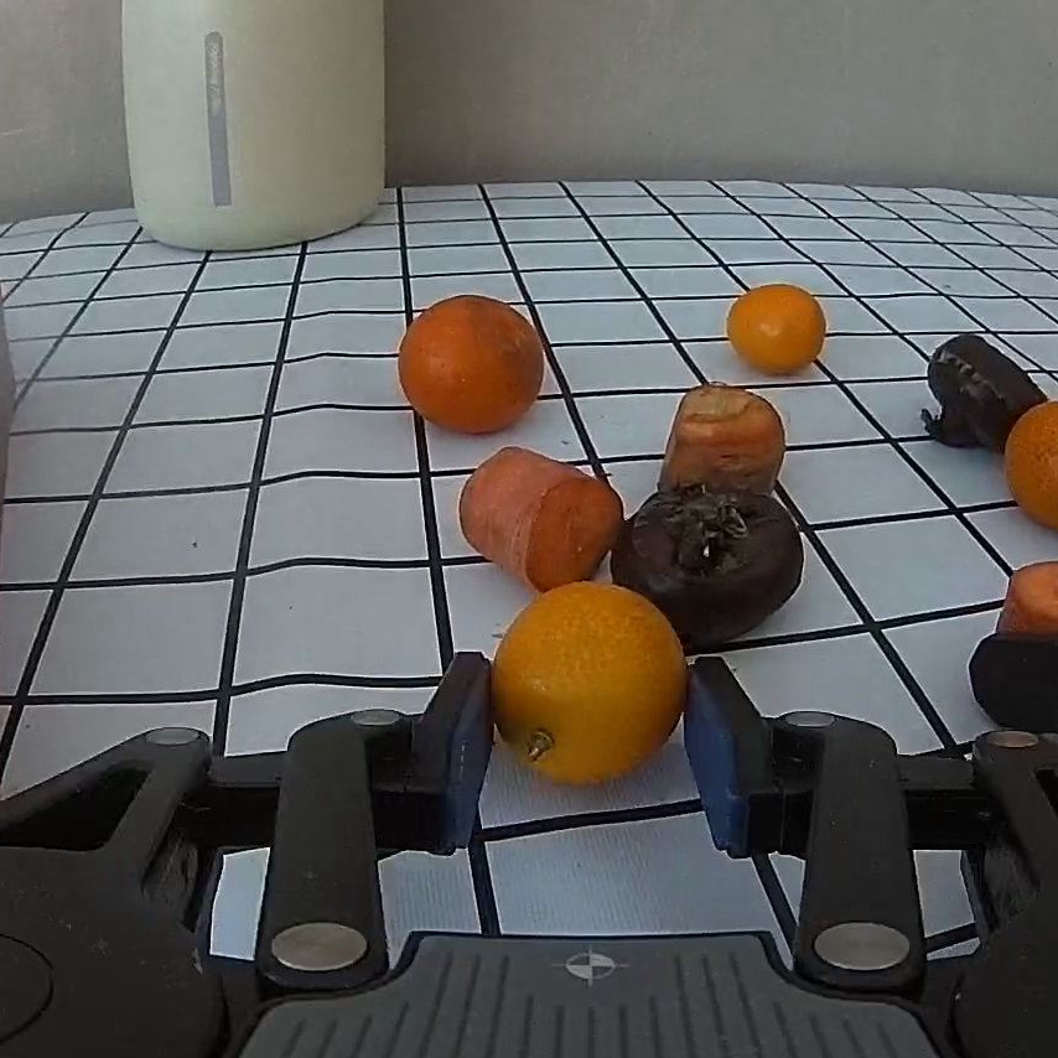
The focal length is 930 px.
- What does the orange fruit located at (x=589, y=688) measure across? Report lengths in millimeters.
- 32mm.
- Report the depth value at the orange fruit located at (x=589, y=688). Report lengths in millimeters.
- 136mm.
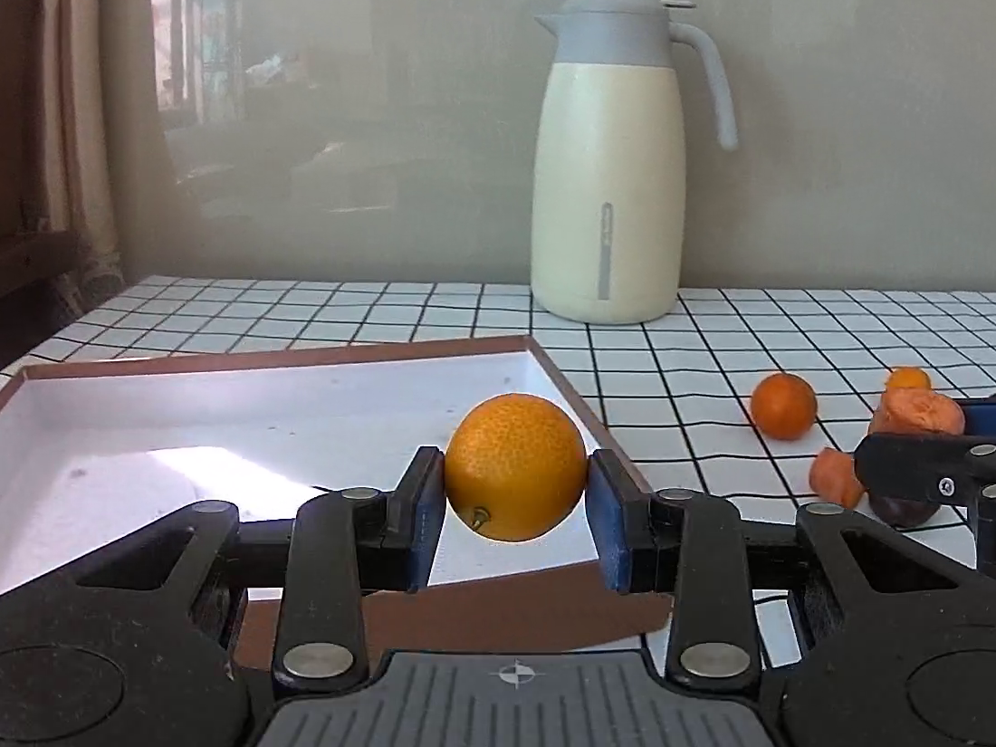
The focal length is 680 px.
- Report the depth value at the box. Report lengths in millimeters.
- 327mm.
